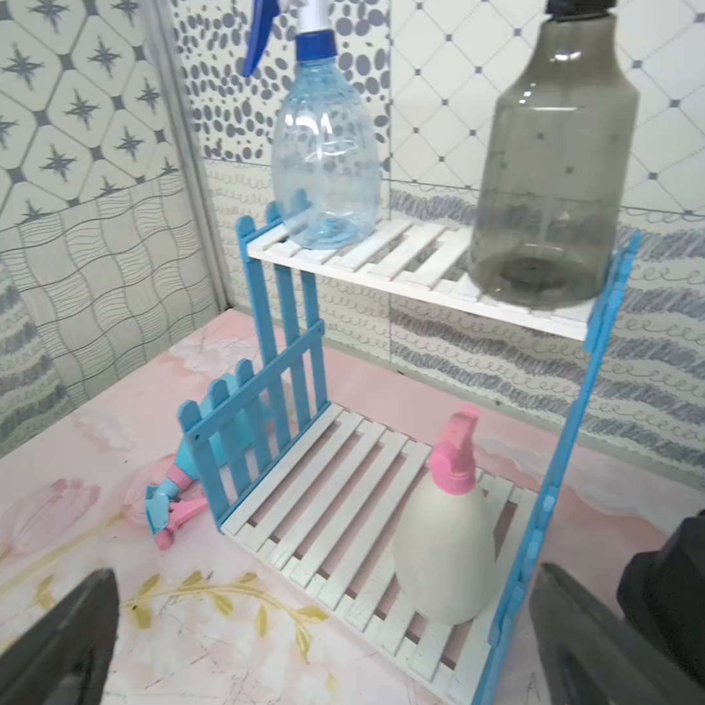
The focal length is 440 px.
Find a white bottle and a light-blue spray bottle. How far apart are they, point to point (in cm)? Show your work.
White bottle: at (444, 537), depth ≈ 32.6 cm
Light-blue spray bottle: at (327, 167), depth ≈ 32.3 cm
Gap across the image ≈ 27.2 cm
Depth gap = 32.6 − 32.3 = 0.3 cm
Distance = √(gap across the image² + depth gap²) = √(27.2² + 0.3²) = 27.2 cm
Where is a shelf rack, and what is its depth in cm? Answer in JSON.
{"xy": [306, 494], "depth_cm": 49.6}
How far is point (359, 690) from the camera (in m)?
0.358
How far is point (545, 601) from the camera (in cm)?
9.0
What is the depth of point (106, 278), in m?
0.720
